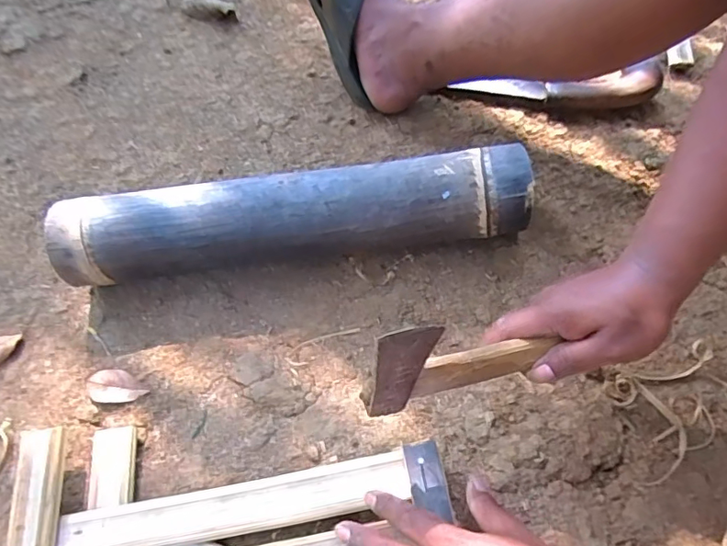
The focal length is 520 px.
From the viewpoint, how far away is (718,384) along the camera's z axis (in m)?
0.487

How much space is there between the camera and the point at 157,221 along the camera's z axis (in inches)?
19.93

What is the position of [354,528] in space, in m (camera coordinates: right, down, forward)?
(-0.007, 0.195, 0.398)

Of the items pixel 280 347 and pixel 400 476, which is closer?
pixel 400 476

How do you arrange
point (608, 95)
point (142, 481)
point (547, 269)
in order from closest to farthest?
point (142, 481)
point (547, 269)
point (608, 95)

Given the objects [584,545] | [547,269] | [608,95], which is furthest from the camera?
[608,95]

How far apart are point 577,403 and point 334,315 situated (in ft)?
0.821

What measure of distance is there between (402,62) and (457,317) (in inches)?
12.01

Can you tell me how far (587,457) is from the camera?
0.464 m

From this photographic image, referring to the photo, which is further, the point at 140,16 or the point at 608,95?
the point at 140,16

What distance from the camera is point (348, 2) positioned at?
1.976 ft

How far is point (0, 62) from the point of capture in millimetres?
789

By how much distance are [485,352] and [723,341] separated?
11.33 inches

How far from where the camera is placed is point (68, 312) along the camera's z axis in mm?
566

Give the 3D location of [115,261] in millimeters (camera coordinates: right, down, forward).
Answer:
(-243, -11, 514)

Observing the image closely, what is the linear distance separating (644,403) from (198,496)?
1.337 ft

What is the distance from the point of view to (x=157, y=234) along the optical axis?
0.505m

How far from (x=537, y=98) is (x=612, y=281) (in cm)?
35.4

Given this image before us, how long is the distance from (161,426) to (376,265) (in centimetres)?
26.7

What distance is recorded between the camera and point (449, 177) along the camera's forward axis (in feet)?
1.647

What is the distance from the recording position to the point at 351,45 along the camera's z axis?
2.057ft

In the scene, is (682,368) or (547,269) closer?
(682,368)

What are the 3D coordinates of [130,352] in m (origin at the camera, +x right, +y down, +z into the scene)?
(-0.239, 0.082, 0.540)
